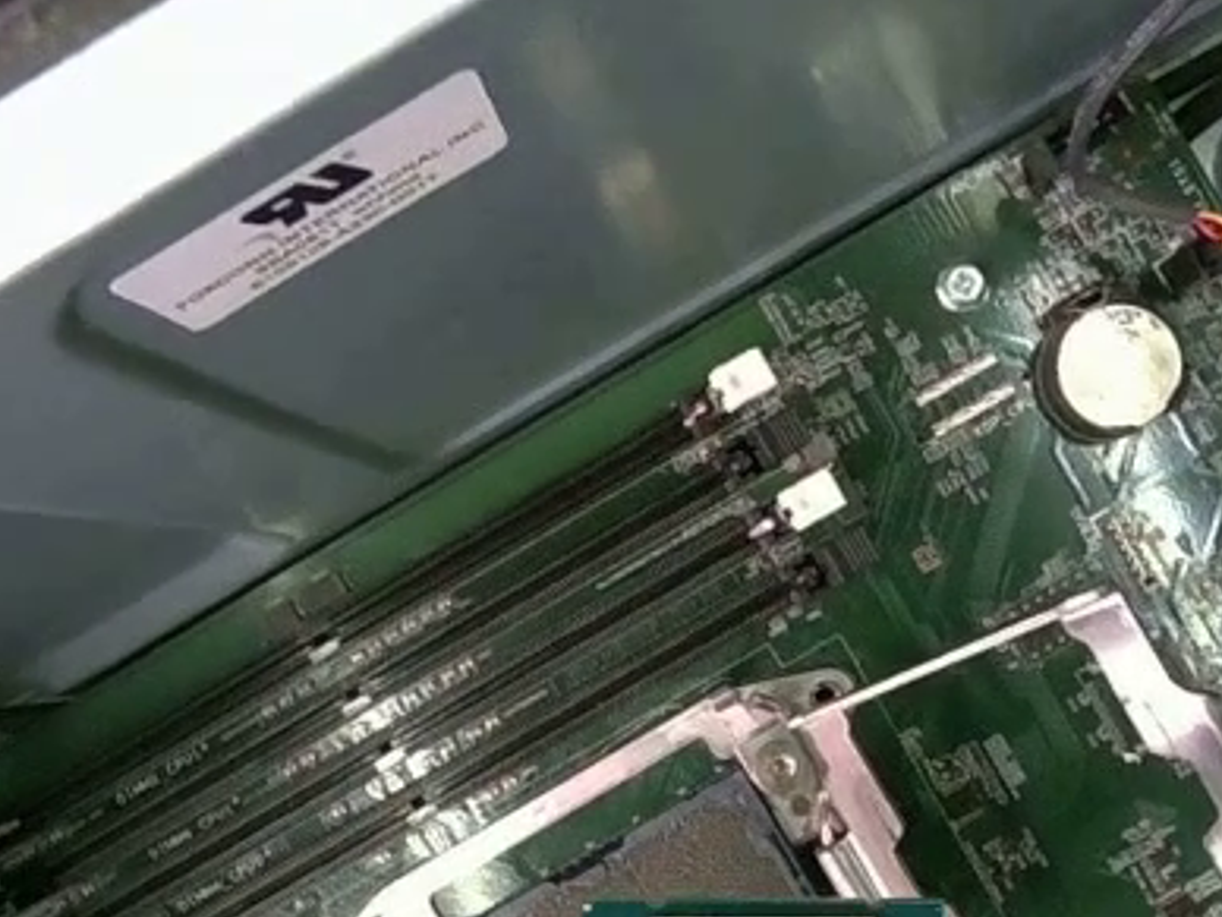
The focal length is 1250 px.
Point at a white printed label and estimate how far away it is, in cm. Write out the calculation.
Pixel: (385, 168)
Opposite edges: (153, 308), (490, 104)
Size in pixels = sqrt((490 - 153)**2 + (308 - 104)**2) = 394 px
Actual size ~ 3.0 cm
Depth = focal length * actual size / size in pixels = 1250 * 3.0 / 394 = 9.5 cm
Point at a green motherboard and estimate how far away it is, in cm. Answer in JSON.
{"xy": [168, 852], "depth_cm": 20.8}
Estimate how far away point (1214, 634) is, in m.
0.206
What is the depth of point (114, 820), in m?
0.208
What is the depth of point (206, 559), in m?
0.183
